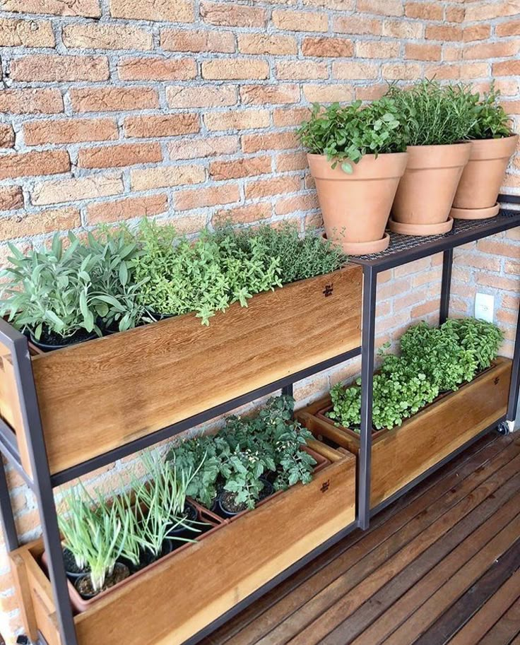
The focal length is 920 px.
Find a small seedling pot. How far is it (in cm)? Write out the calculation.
Pixel: (61, 345)
Edges: (34, 345), (97, 335)
Span in the image = sqrt((97 - 34)^2 + (345 - 335)^2) = 64 px
Physical span: about 12.8 cm
Distance = focal length * physical span / span in the image = 920 * 12.8 / 64 = 184.0 cm
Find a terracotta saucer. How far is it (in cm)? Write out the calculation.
Pixel: (364, 246)
Edges: (323, 239), (389, 243)
Span in the image = sqrt((389 - 323)^2 + (243 - 239)^2) = 66 px
Physical span: about 16.8 cm
Distance = focal length * physical span / span in the image = 920 * 16.8 / 66 = 234.2 cm
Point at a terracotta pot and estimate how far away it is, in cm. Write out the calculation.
Pixel: (357, 199)
Edges: (350, 253), (365, 155)
Span in the image = sqrt((365 - 350)^2 + (253 - 155)^2) = 99 px
Physical span: about 25.0 cm
Distance = focal length * physical span / span in the image = 920 * 25.0 / 99 = 232.3 cm
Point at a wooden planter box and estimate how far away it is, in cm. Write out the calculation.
Pixel: (422, 430)
Edges: (326, 441), (506, 398)
Span in the image = sqrt((506 - 326)^2 + (441 - 398)^2) = 185 px
Physical span: about 53.9 cm
Distance = focal length * physical span / span in the image = 920 * 53.9 / 185 = 268.0 cm
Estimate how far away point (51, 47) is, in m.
1.98
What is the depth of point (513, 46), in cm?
274.4
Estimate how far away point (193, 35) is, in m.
2.18
